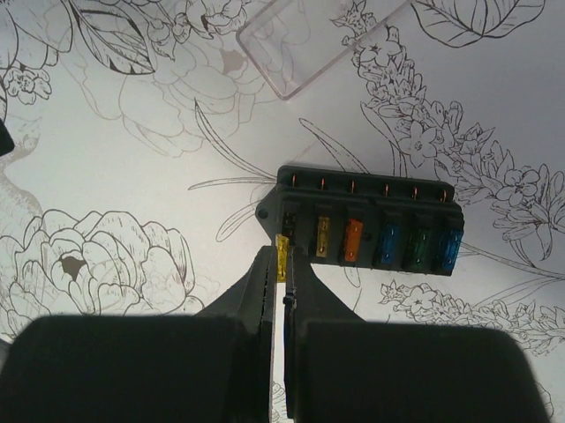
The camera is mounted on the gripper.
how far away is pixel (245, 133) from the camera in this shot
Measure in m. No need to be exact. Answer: 0.19m.
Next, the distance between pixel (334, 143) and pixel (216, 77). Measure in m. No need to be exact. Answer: 0.07m.
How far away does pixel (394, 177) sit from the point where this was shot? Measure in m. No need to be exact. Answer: 0.18m.
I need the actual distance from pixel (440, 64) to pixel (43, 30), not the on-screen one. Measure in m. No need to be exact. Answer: 0.20m.
